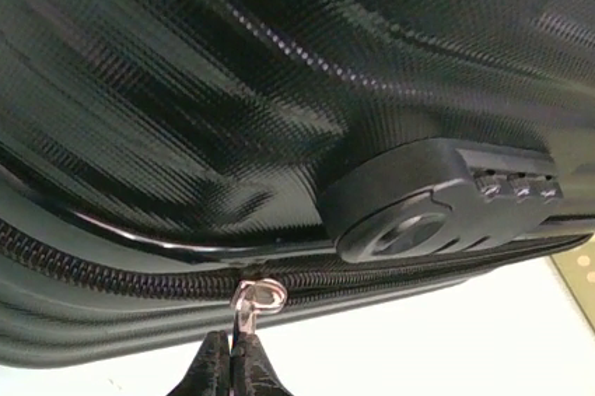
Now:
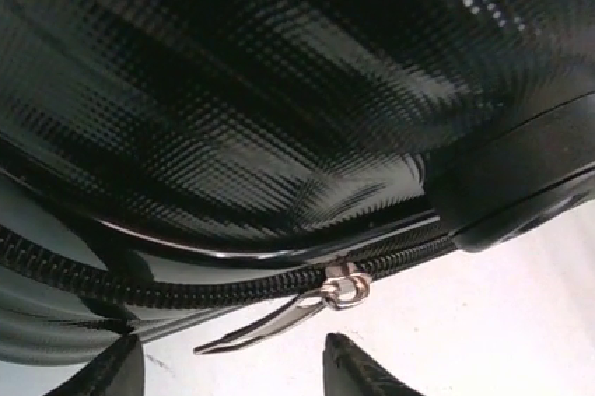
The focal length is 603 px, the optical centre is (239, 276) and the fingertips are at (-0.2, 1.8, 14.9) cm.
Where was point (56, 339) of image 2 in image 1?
[23, 332]
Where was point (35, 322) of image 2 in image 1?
[4, 310]
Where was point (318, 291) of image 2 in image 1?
[238, 296]
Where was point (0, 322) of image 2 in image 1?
out of view
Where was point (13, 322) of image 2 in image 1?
out of view
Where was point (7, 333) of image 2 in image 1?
out of view
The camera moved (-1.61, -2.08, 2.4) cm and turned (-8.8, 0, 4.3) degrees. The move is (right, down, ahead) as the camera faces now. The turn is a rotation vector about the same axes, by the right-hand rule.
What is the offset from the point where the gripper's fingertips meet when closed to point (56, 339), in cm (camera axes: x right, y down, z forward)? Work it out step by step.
In image 1: (23, 332)
Lens distortion: small
Corrected for the turn = (23, 332) rotated by (8.8, 0, -4.3) degrees = (25, 255)
Parallax in y = 255 - 339 = -84 px
Pixels from centre = 255 - 276 = -21 px
Depth = (focal length * move down - pixels from centre * move ahead) / parallax = (603 * (-2.08) - (-21) * 2.4) / (-84) = (-1254.24 - (-50.4)) / (-84) = -1203.84 / (-84) = 14.3 cm
Right of the camera = (x - centre x) * depth / focal length = (56 - 239) * 14.3 / 603 = -4.3 cm
Down from the camera = (y - centre y) * depth / focal length = (339 - 276) * 14.3 / 603 = 1.5 cm
Offset = (right, down, depth) - fingertips = (-4.3, 1.5, 14.3) - (-0.2, 1.8, 14.9) = (-4.1, -0.3, -0.6) cm
Between the fingers? maybe
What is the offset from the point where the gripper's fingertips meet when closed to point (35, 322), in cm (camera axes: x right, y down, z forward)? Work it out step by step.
In image 1: (4, 310)
Lens distortion: small
Corrected for the turn = (4, 310) rotated by (8.8, 0, -4.3) degrees = (4, 235)
Parallax in y = 235 - 322 = -87 px
Pixels from centre = 235 - 276 = -41 px
Depth = (focal length * move down - pixels from centre * move ahead) / parallax = (603 * (-2.08) - (-41) * 2.4) / (-87) = (-1254.24 - (-98.4)) / (-87) = -1155.84 / (-87) = 13.3 cm
Right of the camera = (x - centre x) * depth / focal length = (35 - 239) * 13.3 / 603 = -4.5 cm
Down from the camera = (y - centre y) * depth / focal length = (322 - 276) * 13.3 / 603 = 1.0 cm
Offset = (right, down, depth) - fingertips = (-4.5, 1.0, 13.3) - (-0.2, 1.8, 14.9) = (-4.3, -0.8, -1.6) cm
Between the fingers? no
